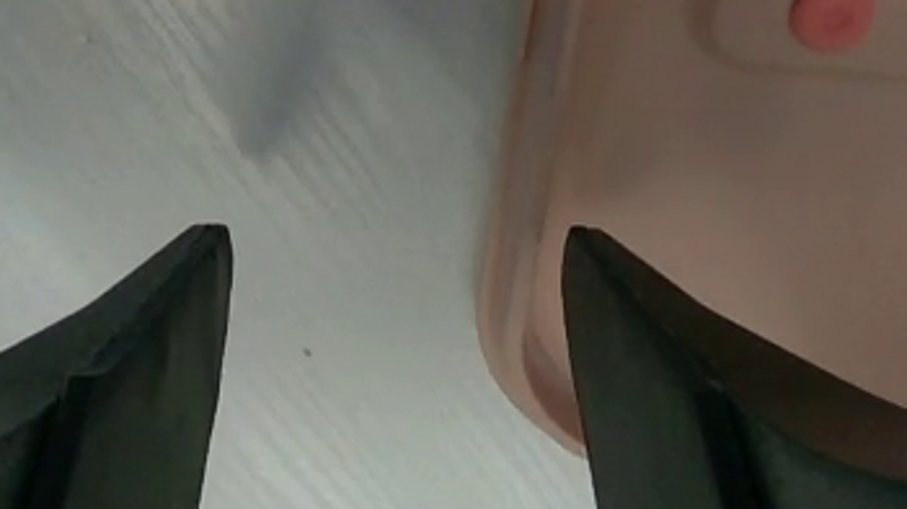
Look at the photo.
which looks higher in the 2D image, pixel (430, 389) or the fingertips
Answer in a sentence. In the 2D image, the fingertips appear higher than pixel (430, 389).
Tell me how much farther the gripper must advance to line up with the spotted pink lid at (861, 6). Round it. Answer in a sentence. The forward distance from the fingertips along the tool axis to the spotted pink lid at (861, 6) is 2 cm.
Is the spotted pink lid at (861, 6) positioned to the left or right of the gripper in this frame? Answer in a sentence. Relative to the end effector, the spotted pink lid at (861, 6) falls on the right.
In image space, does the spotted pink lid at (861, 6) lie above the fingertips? Yes.
